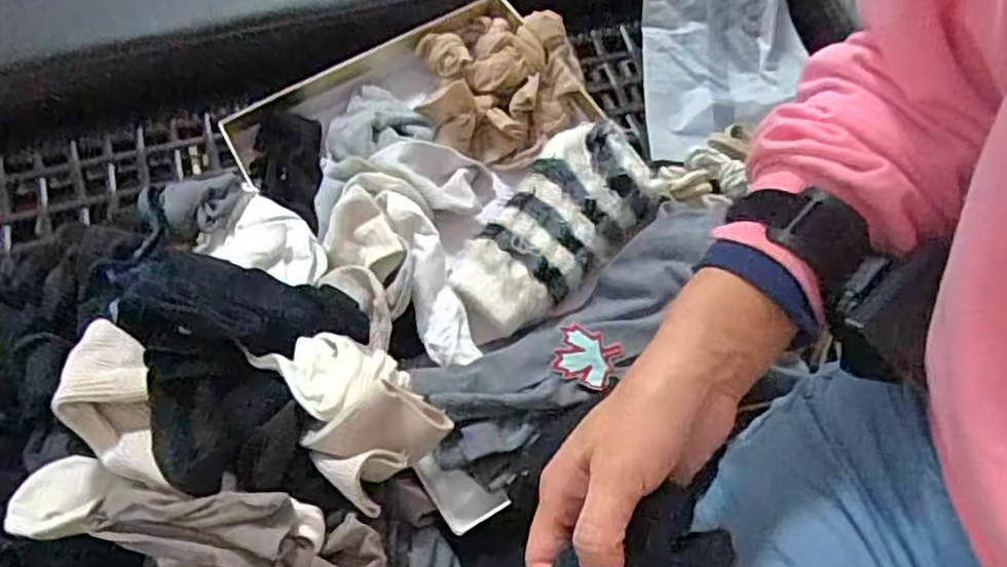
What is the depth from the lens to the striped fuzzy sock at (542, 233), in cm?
55.3
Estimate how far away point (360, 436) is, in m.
0.411
